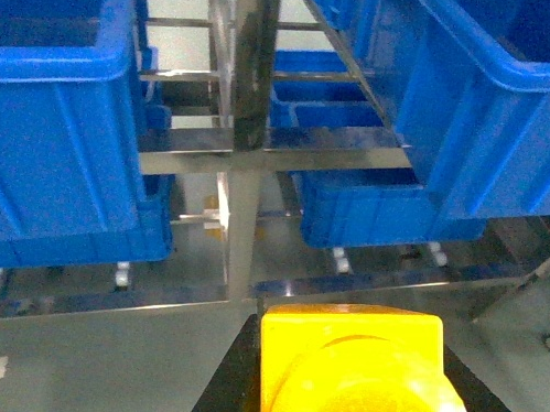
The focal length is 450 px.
am i right that the point at 510,179 is further from camera than the point at 122,172
Yes.
How much distance separates the camera from the point at 428,324? Report lengths in cm.
7.3
Quick one: how much further out is the point at 211,208 than the point at 515,109? Report lengths in cm.
90.8
